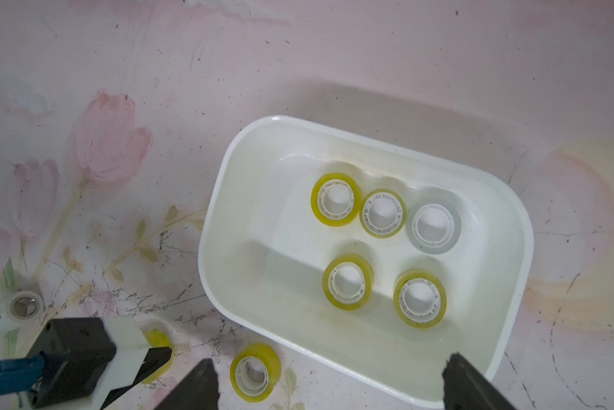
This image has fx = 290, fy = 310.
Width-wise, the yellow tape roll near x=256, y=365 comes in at 5.2 centimeters.
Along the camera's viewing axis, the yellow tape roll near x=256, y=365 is 30.6 centimeters out.
